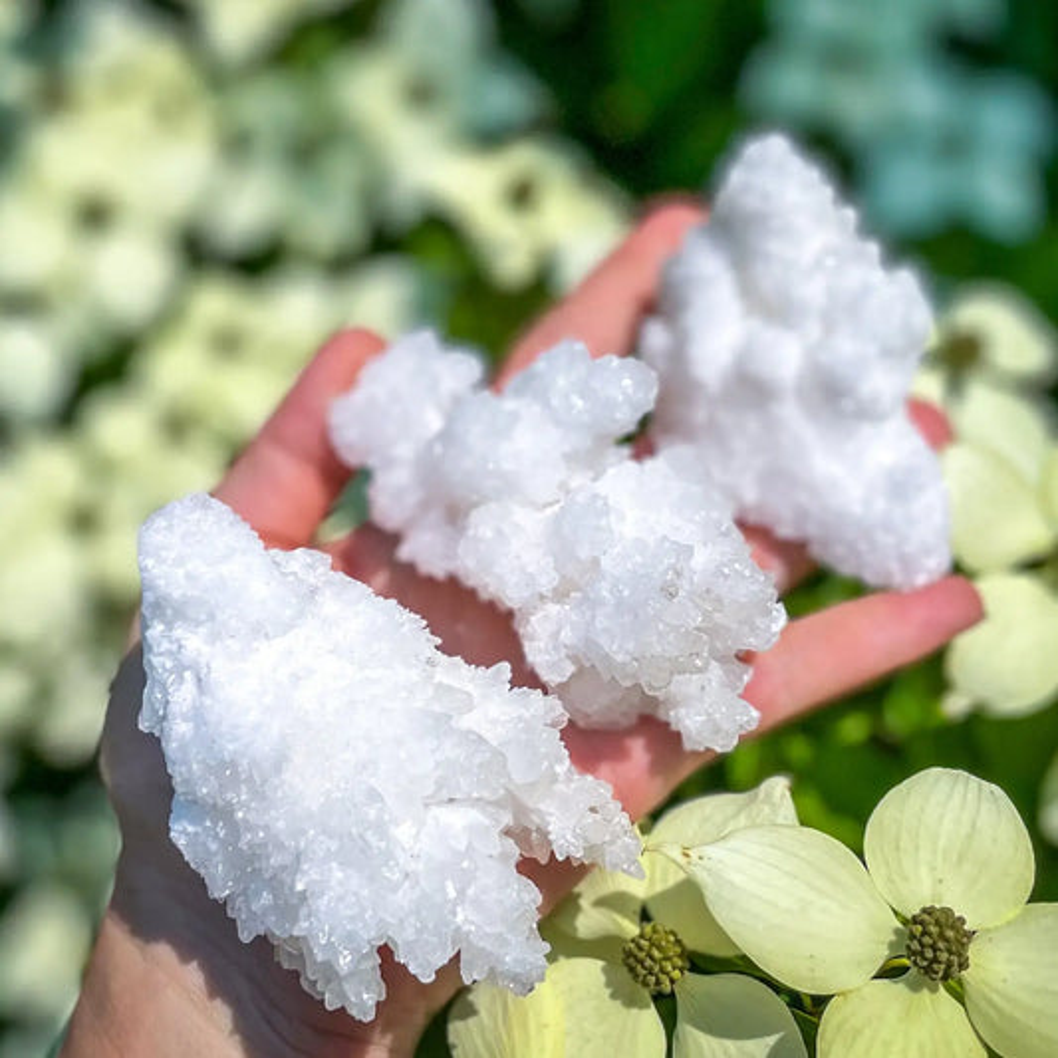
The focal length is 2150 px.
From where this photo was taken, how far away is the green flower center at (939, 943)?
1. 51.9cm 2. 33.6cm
2
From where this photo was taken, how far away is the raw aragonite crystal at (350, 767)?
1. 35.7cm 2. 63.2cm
1
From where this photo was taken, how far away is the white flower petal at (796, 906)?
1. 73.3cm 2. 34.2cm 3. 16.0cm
2
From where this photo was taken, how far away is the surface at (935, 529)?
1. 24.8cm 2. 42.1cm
2
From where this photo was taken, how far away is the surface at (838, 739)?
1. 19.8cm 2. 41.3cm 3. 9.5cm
2
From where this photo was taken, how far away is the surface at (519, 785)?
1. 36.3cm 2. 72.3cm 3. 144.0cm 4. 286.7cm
1
